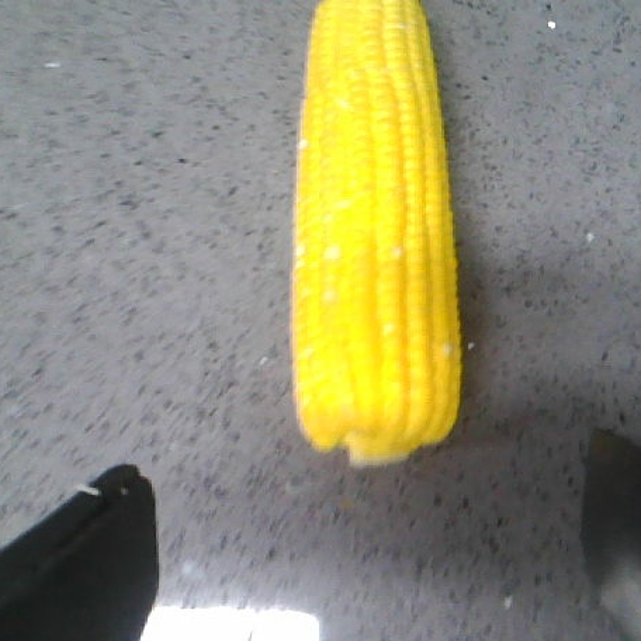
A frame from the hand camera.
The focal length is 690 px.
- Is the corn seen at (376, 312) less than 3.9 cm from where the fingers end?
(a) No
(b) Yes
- a
